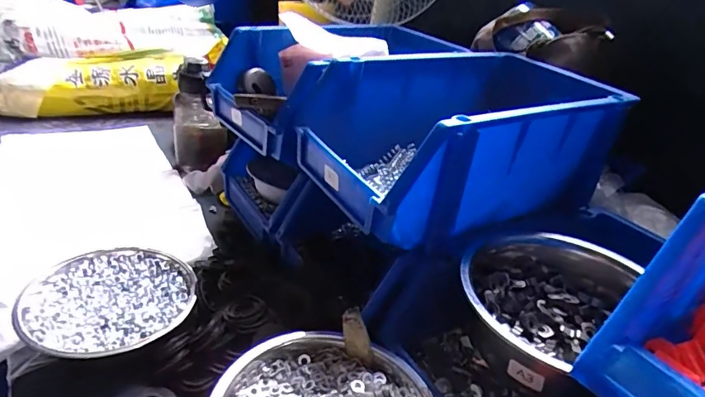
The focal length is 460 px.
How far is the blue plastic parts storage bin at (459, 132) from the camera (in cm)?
55.7
